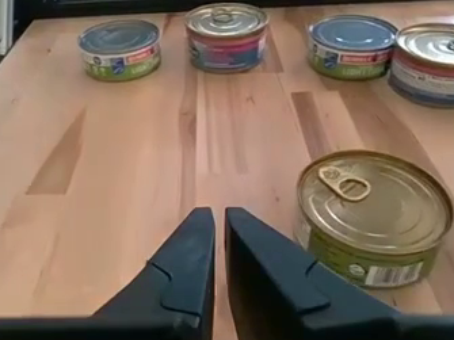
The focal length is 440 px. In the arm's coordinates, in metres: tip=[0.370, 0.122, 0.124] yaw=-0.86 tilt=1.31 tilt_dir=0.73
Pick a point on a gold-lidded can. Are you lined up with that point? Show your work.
Gold-lidded can: pixel (374, 217)
Spot straight below the gripper: below the image
Offset right in the image: about 0.089 m
Offset up in the image: about 0.097 m
Image right, in the arm's axes = (cos(yaw), sin(yaw)) = (cos(-0.86), sin(-0.86)) = (0.652, -0.758)
Image up, in the arm's axes = (-sin(yaw), cos(yaw)) = (0.758, 0.652)
Move = offset right * image right + offset up * image up = 0.089 * (0.652, -0.758) + 0.097 * (0.758, 0.652) = (0.132, -0.004) m
Goal = tip + move = (0.370, 0.122) + (0.132, -0.004) = (0.502, 0.118) m
Length of the move = sqrt(0.132^2 + (-0.004)^2) = 0.132 m
Lined up (within 0.02 m)? 0.132 >= 0.02, so no
